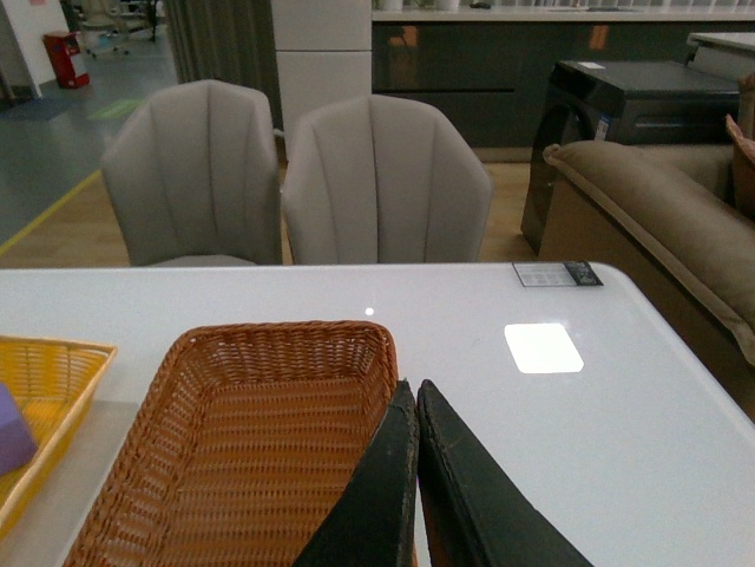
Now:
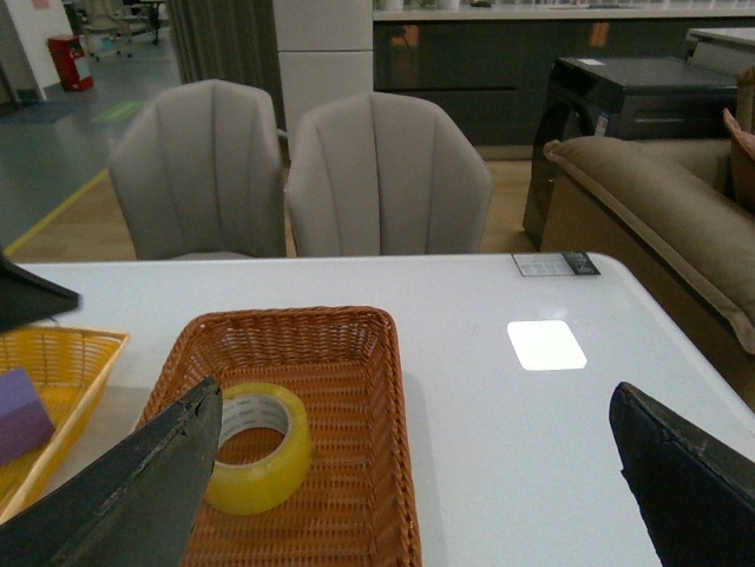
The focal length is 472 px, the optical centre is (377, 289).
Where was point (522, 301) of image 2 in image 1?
[522, 313]
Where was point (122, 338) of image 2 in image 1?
[109, 351]
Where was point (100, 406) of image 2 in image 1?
[86, 424]
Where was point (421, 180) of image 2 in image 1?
[420, 185]
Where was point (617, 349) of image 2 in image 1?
[621, 363]
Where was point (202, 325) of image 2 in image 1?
[192, 339]
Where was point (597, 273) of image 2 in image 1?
[599, 284]
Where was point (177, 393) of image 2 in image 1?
[165, 413]
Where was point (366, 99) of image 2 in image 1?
[364, 102]
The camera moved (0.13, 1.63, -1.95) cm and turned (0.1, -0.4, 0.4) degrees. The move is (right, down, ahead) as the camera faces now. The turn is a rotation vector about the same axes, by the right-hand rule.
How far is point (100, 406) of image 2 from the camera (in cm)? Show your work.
In image 1: (86, 424)
Lens distortion: small
With the camera's turn undone = (86, 424) rotated by (-0.1, 0.4, -0.4) degrees = (91, 426)
Disparity in y = 426 - 406 = 20 px
Pixels from centre = 426 - 289 = 137 px
Depth = (focal length * move down - pixels from centre * move ahead) / disparity = (472 * 1.63 - 137 * (-1.95)) / 20 = (769.36 - (-267.15)) / 20 = 1036.51 / 20 = 51.8 cm
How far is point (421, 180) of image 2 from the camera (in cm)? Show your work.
In image 1: (420, 185)
Lens distortion: small
With the camera's turn undone = (420, 185) rotated by (-0.1, 0.4, -0.4) degrees = (423, 185)
Disparity in y = 185 - 180 = 5 px, too small to triangulate
Depth by eye ≈ 106.8 cm
